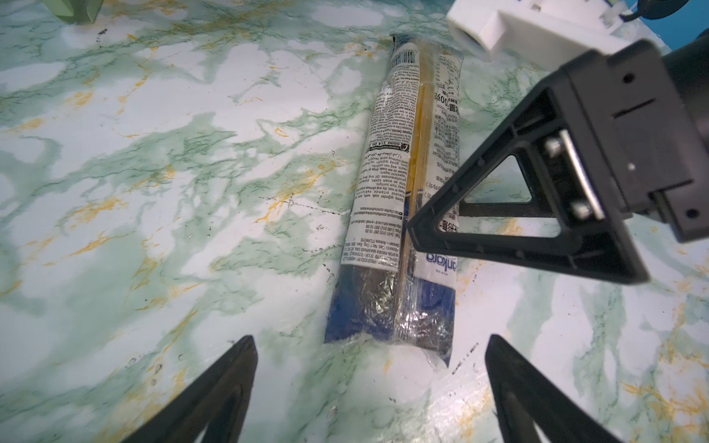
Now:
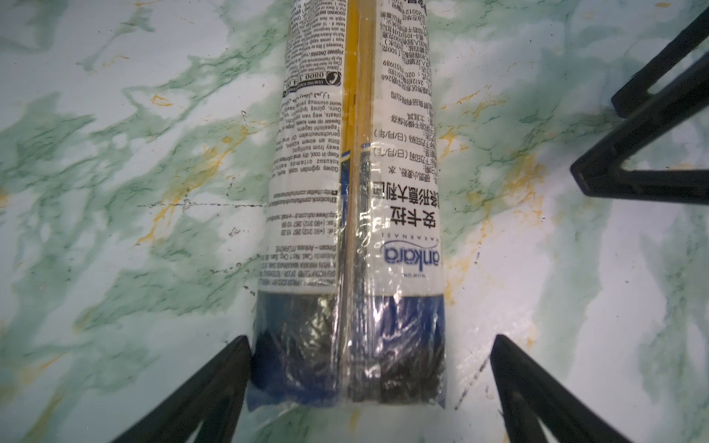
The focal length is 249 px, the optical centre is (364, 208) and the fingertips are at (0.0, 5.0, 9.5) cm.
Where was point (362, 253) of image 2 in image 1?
[414, 252]
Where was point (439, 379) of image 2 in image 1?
[449, 343]
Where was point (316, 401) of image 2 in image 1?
[379, 333]
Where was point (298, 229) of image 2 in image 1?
[377, 230]
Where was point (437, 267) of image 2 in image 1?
[454, 272]
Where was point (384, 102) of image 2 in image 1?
[433, 167]
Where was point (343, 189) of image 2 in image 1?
[405, 213]
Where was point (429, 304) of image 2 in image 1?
[449, 292]
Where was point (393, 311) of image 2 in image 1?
[429, 290]
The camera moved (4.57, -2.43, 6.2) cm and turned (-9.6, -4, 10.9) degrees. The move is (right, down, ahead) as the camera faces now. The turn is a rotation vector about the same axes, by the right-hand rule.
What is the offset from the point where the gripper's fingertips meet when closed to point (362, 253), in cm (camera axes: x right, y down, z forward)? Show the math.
In image 1: (414, 252)
Lens distortion: small
With the camera's turn undone = (414, 252) rotated by (9.6, 4, -10.9) degrees = (435, 199)
Shift in x = 435 - 362 = 73 px
Pixels from centre = 435 - 364 = 71 px
Depth = (focal length × move right - pixels from centre × move ahead) / shift = (249 × 4.57 - 71 × 6.2) / 73 = (1137.93 - 440.2) / 73 = 697.73 / 73 = 9.6 cm
Right of the camera = (x - centre x) × depth / focal length = (362 - 364) × 9.6 / 249 = -0.1 cm
Down from the camera = (y - centre y) × depth / focal length = (253 - 208) × 9.6 / 249 = 1.7 cm
Offset = (right, down, depth) - fingertips = (-0.1, 1.7, 9.6) - (0.0, 5.0, 9.5) = (-0.1, -3.3, 0.1) cm
Would closing now pinch that exact spot? no
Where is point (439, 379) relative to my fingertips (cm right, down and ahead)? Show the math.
In image 1: (449, 343)
Lens distortion: small
With the camera's turn undone = (449, 343) rotated by (9.6, 4, -10.9) degrees = (482, 277)
Shift in y = 277 - 379 = -102 px
Pixels from centre = 277 - 208 = 69 px
Depth = (focal length × move down - pixels from centre × move ahead) / shift = (249 × (-2.43) - 69 × 6.2) / (-102) = (-605.07 - 427.8) / (-102) = -1032.87 / (-102) = 10.1 cm
Right of the camera ≈ 3.0 cm
Down from the camera ≈ 6.5 cm
Offset = (right, down, depth) - fingertips = (3.0, 6.5, 10.1) - (0.0, 5.0, 9.5) = (3.0, 1.5, 0.6) cm
Would closing now pinch that exact spot? maybe
